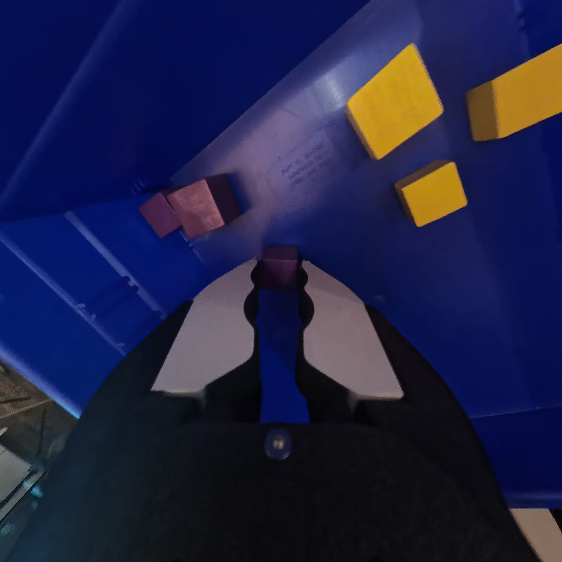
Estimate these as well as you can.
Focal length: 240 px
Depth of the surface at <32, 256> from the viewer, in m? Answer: 0.093 meters
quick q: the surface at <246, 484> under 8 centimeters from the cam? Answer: yes
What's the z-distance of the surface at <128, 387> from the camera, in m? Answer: 0.063 meters
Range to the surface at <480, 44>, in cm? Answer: 9.1 centimeters
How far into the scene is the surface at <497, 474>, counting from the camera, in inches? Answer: 6.1 inches
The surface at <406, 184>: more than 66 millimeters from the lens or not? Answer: yes
